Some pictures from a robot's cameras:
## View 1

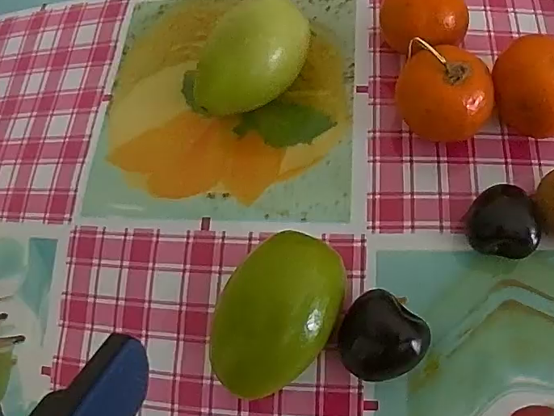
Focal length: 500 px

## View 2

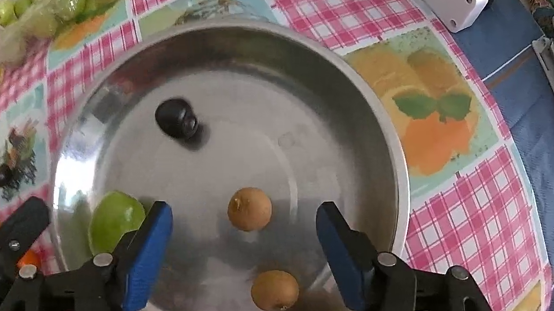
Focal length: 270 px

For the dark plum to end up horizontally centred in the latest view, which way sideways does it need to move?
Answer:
right
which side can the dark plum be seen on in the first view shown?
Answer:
right
